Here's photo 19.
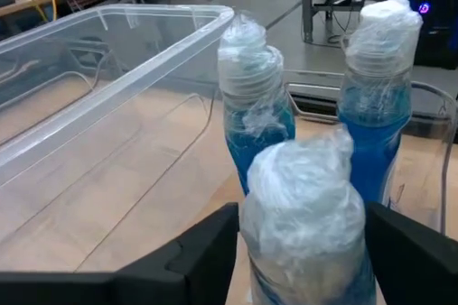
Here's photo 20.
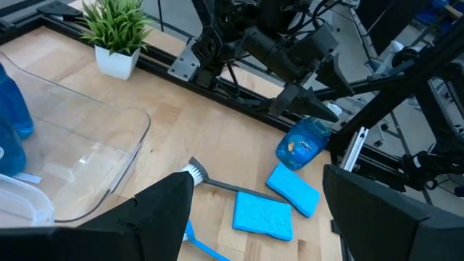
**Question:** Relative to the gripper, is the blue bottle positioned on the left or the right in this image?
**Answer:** Left.

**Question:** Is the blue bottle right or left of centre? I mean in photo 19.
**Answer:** Right.

